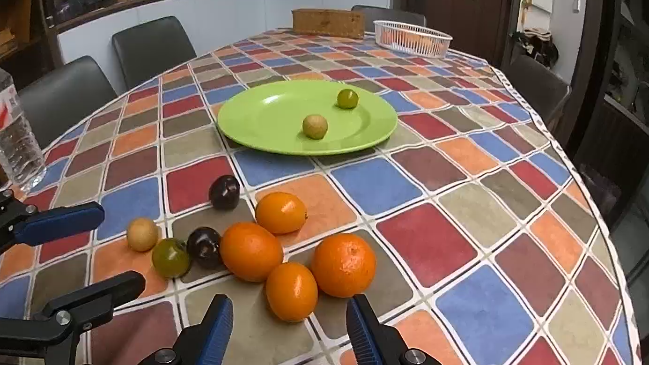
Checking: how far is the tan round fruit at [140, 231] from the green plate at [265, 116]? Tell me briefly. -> Just about 8.9in.
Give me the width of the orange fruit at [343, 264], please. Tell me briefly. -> Looks like 1.5in.
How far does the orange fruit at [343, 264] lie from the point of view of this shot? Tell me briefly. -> About 6.4in.
